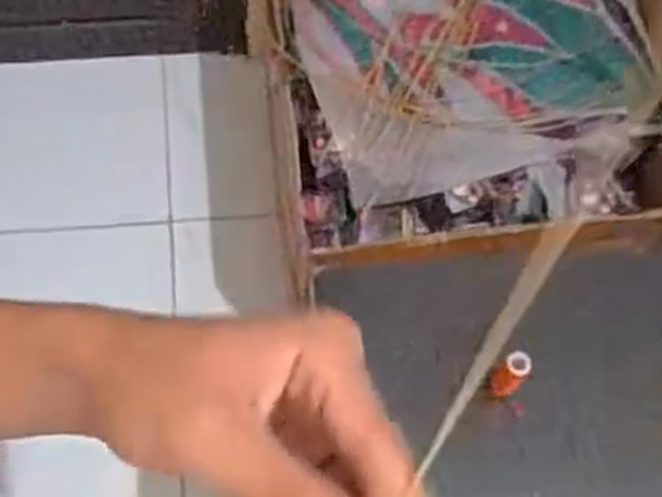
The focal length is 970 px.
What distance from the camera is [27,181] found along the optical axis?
168.0 cm

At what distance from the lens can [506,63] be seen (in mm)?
1156

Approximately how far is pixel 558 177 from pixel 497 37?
0.589 feet

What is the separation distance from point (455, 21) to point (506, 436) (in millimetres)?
623

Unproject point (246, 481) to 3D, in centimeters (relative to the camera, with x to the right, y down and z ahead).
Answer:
(-2.7, 7.3, 30.4)

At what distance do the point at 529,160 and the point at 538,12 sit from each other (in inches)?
6.88

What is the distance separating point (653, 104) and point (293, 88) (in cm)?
41.1

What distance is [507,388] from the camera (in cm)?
71.8

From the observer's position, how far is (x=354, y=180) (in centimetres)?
112.5

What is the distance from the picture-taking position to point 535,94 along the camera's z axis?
115.0cm

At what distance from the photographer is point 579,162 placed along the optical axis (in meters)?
1.168

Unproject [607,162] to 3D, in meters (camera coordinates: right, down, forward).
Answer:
(0.313, -0.099, 1.160)

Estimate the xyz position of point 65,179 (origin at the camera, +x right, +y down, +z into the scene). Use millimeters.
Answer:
(-471, -123, 1677)

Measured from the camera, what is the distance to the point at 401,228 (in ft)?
3.743

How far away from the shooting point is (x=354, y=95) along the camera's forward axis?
1159 mm

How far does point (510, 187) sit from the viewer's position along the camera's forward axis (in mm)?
1175

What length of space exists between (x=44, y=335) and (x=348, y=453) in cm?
12.3
